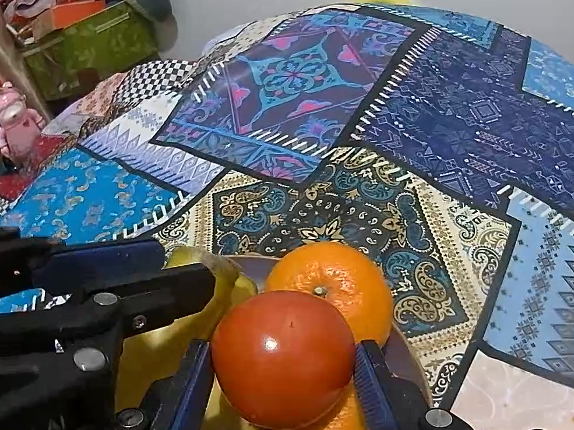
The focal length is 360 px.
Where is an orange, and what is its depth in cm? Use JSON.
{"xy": [335, 288], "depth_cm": 16.1}
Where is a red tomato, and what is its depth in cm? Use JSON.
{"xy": [284, 359], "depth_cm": 9.9}
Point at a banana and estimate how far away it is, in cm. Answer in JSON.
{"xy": [227, 279], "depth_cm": 15.6}
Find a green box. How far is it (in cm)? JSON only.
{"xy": [87, 46], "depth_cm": 103.5}
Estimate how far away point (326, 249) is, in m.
0.17
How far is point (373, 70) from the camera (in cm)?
32.0
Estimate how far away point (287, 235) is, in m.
0.25
